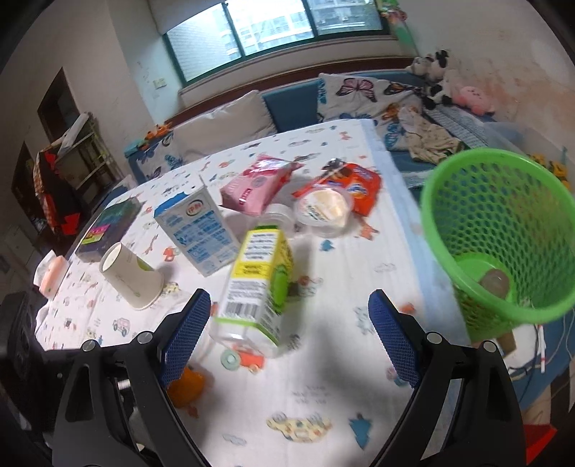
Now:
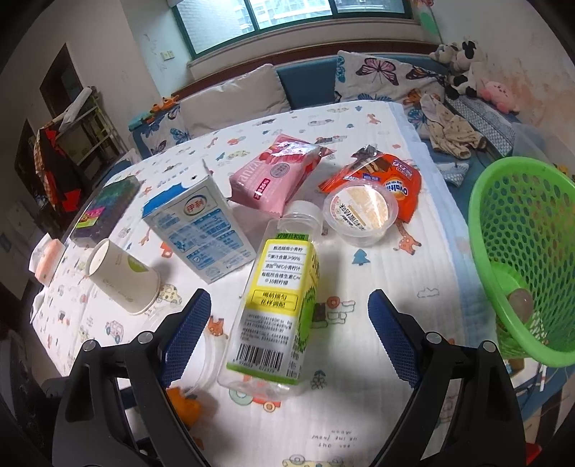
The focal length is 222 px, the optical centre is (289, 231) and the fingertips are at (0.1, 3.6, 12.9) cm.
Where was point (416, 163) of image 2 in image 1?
[378, 169]
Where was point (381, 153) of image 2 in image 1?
[346, 163]
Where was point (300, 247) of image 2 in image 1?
[272, 233]
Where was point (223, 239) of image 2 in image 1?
[216, 236]
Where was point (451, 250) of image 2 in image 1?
[406, 234]
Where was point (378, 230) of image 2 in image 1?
[338, 222]
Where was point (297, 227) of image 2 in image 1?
[272, 222]
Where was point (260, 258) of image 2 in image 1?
[243, 243]
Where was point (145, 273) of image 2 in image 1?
[151, 272]
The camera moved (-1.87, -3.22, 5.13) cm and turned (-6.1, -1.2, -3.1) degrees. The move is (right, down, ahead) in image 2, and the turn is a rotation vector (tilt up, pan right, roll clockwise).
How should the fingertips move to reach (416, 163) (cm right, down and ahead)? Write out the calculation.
In image 1: (378, 169)
Lens distortion: too large to triangulate
Depth ≈ 26.1 cm
Right of the camera ≈ 17.6 cm
Down from the camera ≈ -9.5 cm
From the fingertips = (right, down, depth) − fingertips = (17.6, -9.5, 26.1) − (0.1, 3.6, 12.9) = (17.5, -13.1, 13.2) cm
Between the fingers? no
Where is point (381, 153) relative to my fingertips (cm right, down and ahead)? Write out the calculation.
In image 1: (346, 163)
Lens distortion: too large to triangulate
Depth ≈ 24.6 cm
Right of the camera ≈ 11.4 cm
Down from the camera ≈ -9.7 cm
From the fingertips = (right, down, depth) − fingertips = (11.4, -9.7, 24.6) − (0.1, 3.6, 12.9) = (11.3, -13.3, 11.7) cm
Between the fingers? no
